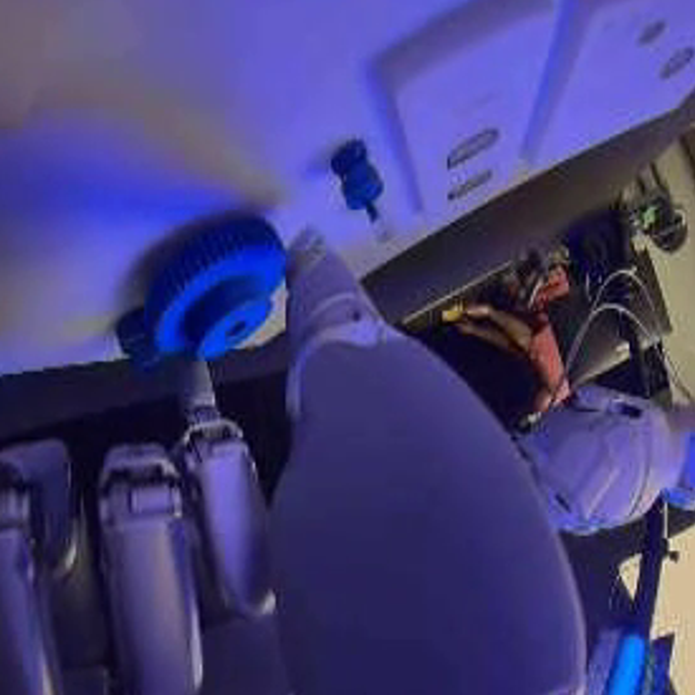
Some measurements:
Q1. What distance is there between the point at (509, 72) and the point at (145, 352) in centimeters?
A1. 15.8

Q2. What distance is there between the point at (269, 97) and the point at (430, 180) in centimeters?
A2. 8.8

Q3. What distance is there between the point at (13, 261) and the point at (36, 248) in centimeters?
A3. 0.7

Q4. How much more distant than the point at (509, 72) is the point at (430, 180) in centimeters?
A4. 5.2

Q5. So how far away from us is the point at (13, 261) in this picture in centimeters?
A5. 6.4

